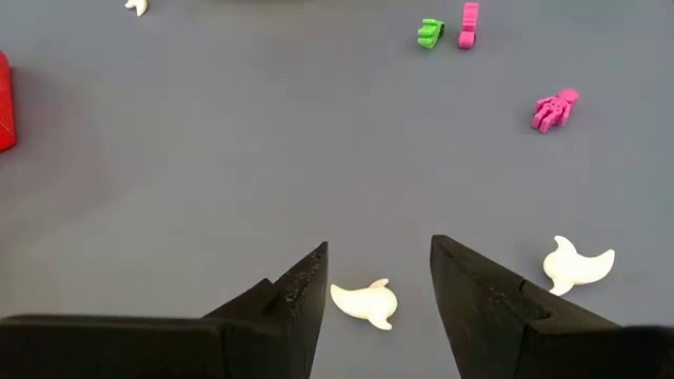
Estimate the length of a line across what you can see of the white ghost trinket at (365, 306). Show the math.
Actual span ≈ 2.5 cm
Opposite edges: (340, 309), (397, 303)
Span in pixels = √((397 − 340)² + (309 − 303)²) = 57 px
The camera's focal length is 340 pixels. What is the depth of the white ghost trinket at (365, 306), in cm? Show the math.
Depth = focal length × actual span ÷ span in pixels = 340 × 2.5 ÷ 57 = 14.9 cm
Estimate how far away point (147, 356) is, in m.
0.04
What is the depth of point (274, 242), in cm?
18.1
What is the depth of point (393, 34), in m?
0.28
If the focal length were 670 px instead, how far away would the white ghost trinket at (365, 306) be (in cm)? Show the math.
Depth = focal length × actual span ÷ span in pixels = 670 × 2.5 ÷ 57 = 29.4 cm
